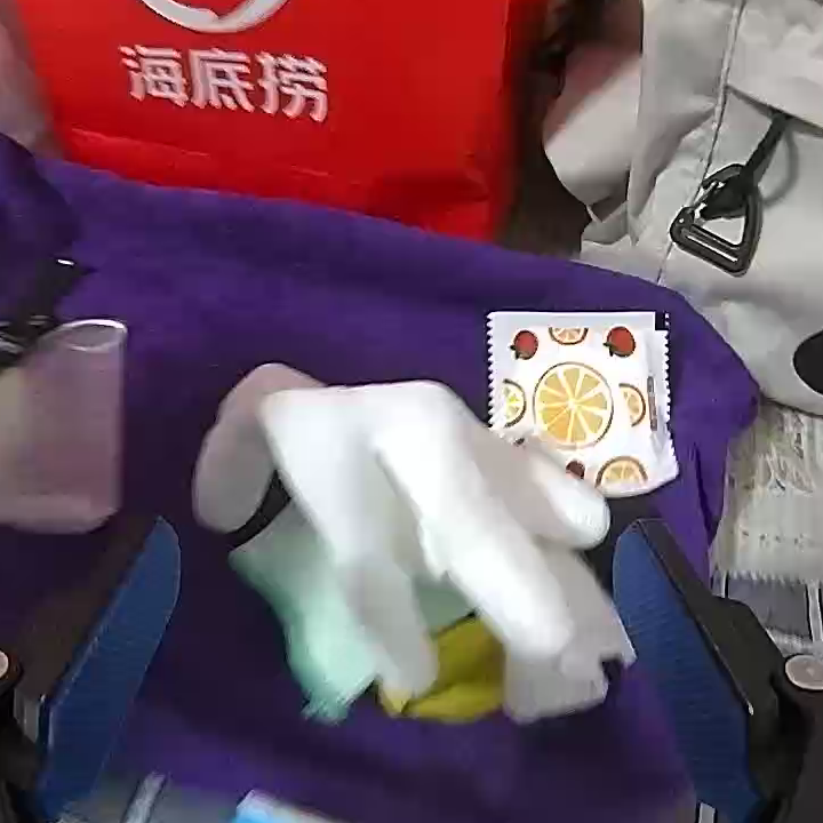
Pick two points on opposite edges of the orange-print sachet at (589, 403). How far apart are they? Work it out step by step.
True size: about 6.1 cm
Edge pixels: (488, 406), (667, 401)
Size in pixels = sqrt((667 - 488)^2 + (406 - 401)^2) = 179 px
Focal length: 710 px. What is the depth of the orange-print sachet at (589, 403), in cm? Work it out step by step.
Depth = focal length * true size / size in pixels = 710 * 6.1 / 179 = 24.2 cm
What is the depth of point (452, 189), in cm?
27.6
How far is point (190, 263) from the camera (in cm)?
31.0
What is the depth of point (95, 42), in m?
0.268
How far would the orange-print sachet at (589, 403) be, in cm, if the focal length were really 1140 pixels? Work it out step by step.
Depth = focal length * true size / size in pixels = 1140 * 6.1 / 179 = 38.8 cm
